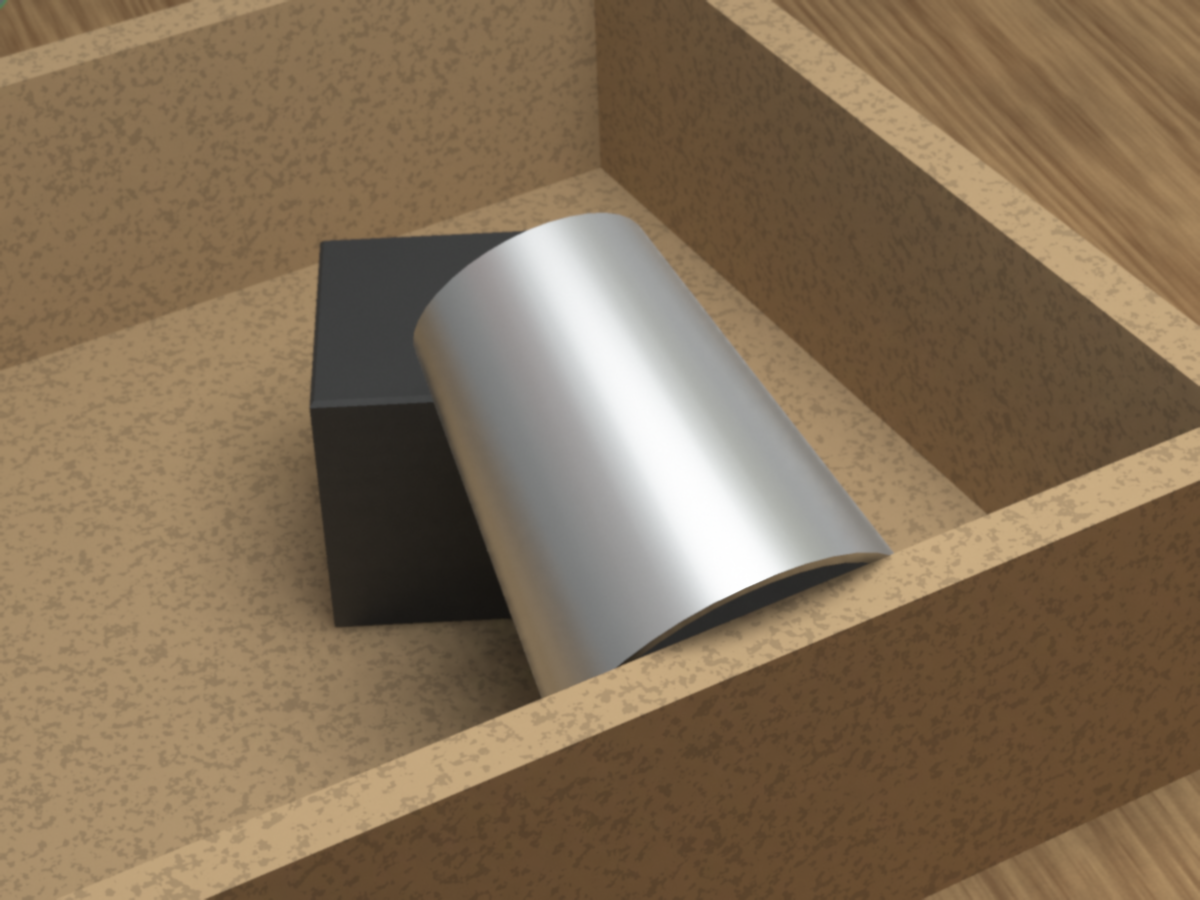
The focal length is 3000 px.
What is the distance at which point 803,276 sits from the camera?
2.227 feet

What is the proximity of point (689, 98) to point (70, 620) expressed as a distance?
191 millimetres

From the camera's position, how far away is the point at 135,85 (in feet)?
2.21

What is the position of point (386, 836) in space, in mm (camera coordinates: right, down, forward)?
(-34, 61, 473)

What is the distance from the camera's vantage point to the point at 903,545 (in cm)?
63.4

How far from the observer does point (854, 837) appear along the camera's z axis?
0.54 m

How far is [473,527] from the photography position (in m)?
0.60

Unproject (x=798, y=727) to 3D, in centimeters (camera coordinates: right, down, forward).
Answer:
(3.4, 4.7, 51.1)

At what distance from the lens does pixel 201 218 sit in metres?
0.70

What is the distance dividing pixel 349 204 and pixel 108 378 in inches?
2.93

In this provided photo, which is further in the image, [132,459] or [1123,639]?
[132,459]

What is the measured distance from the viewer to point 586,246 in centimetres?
53.7

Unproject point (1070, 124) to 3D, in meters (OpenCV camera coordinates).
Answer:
(0.121, -0.084, 0.770)

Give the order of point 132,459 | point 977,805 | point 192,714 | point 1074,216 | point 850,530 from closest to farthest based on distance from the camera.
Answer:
point 850,530 → point 977,805 → point 192,714 → point 132,459 → point 1074,216

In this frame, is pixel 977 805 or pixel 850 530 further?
pixel 977 805

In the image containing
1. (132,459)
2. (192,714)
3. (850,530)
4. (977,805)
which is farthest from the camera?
(132,459)

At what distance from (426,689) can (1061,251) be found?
0.15 m

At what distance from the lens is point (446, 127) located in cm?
72.4

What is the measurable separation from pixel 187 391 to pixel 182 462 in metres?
0.03

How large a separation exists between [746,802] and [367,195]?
25.4cm

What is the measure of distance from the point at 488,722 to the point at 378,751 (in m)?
0.10

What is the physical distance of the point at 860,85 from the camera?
64.4cm

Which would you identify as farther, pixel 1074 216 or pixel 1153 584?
pixel 1074 216
